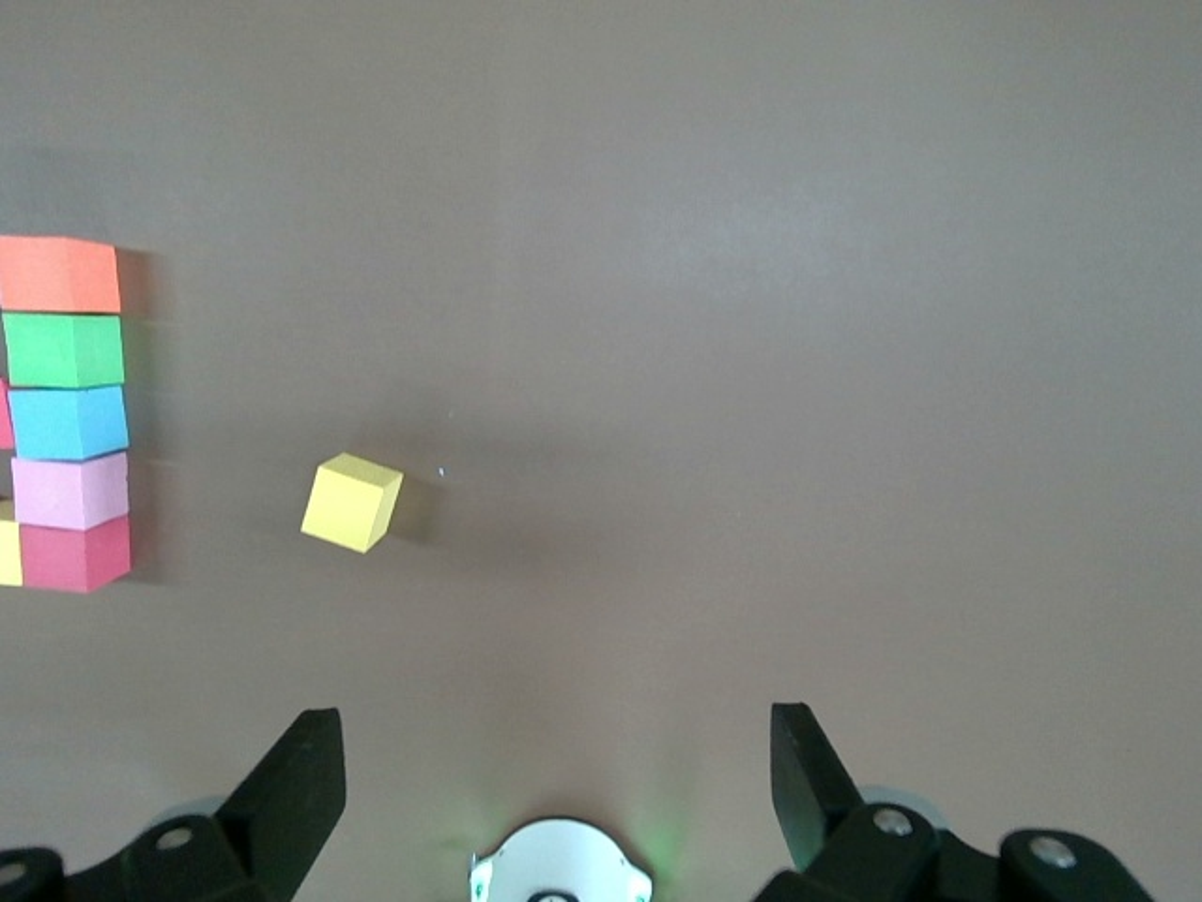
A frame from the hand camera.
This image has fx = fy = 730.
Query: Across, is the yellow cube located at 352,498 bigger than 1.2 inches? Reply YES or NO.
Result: YES
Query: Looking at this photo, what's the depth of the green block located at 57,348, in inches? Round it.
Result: That's 24 inches.
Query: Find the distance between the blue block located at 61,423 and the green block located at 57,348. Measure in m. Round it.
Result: ~0.06 meters
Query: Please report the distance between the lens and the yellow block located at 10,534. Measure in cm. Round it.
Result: I'd estimate 64 centimeters.
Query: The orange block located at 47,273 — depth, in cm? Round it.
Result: Approximately 60 centimeters.
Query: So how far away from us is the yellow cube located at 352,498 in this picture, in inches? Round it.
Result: About 25 inches from the camera.
